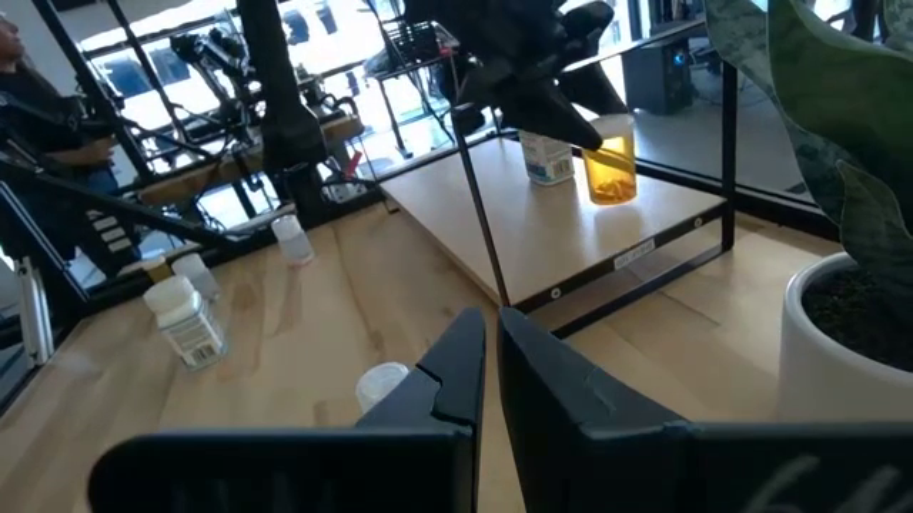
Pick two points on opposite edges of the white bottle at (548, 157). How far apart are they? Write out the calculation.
Real size ≈ 4.5 cm
Endpoints: (524, 157), (571, 157)
Size in pixels = 571 − 524 = 47 px
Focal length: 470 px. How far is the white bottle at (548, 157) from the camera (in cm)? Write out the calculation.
Depth = focal length × real size / size in pixels = 470 × 4.5 / 47 = 45.0 cm
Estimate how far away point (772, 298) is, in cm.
30.4
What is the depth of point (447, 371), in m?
0.074
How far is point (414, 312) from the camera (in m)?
0.416
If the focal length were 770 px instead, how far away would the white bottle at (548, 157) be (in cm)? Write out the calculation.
Depth = focal length × real size / size in pixels = 770 × 4.5 / 47 = 73.7 cm
